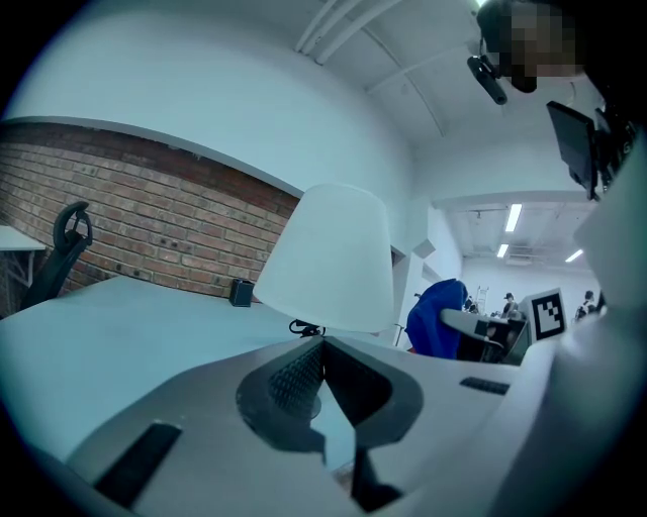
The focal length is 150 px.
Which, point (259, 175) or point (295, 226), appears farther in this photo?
point (259, 175)

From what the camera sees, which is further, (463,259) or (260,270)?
(463,259)

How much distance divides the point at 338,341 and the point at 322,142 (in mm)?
1166

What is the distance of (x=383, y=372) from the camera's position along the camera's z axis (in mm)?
60

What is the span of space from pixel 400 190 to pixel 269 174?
145.1 centimetres

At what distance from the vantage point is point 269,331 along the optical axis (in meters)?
0.527

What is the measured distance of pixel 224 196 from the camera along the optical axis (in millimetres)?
707

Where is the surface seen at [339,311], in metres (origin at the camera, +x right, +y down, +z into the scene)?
(0.018, 0.052, 0.151)

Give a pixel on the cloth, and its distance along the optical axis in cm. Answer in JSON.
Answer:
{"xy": [437, 317], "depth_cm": 20.2}

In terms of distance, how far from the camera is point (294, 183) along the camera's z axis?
792mm

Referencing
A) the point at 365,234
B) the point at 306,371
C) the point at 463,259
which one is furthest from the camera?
the point at 463,259

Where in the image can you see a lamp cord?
(304, 328)

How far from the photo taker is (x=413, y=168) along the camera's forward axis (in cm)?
177.2

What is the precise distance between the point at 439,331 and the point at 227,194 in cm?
99.1

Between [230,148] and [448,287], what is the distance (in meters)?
0.955

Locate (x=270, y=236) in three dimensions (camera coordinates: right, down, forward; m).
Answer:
(-0.306, -0.142, 0.872)

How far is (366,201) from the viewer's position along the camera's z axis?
0.189 meters

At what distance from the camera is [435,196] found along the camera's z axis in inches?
60.33

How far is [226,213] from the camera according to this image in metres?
0.722

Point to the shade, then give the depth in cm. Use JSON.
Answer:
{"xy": [330, 259], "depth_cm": 16.6}
